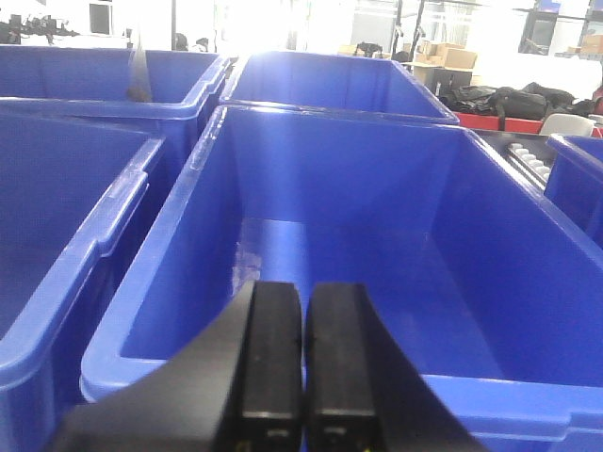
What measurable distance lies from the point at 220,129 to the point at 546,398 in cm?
42.7

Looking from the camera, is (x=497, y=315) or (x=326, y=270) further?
(x=326, y=270)

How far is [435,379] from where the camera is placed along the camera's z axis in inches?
9.24

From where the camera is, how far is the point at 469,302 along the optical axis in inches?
21.36

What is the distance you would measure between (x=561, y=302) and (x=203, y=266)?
1.035 ft

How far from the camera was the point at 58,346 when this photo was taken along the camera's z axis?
0.268m

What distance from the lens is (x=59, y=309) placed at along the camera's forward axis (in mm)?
263

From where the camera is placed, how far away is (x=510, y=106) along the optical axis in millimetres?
2385

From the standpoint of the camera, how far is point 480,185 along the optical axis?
21.68 inches

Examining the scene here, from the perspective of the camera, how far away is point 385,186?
658 millimetres

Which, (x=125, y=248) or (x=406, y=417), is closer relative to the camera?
(x=406, y=417)

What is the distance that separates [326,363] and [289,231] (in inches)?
22.62

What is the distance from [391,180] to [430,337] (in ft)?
0.775

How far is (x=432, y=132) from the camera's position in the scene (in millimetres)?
626

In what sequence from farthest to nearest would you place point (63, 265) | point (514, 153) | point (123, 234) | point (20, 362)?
point (514, 153)
point (123, 234)
point (63, 265)
point (20, 362)

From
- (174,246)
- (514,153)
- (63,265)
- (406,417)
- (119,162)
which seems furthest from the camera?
(514,153)

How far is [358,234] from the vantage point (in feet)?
2.186

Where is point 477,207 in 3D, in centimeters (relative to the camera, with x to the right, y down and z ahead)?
(22.4, 0.3, 55.4)

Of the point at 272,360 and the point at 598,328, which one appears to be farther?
the point at 598,328

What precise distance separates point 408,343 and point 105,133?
396mm

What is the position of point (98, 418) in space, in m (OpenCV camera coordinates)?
(-0.024, 0.027, 0.060)

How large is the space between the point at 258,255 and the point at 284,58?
0.584 metres

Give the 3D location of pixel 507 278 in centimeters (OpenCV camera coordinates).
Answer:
(22.2, 7.4, 47.4)
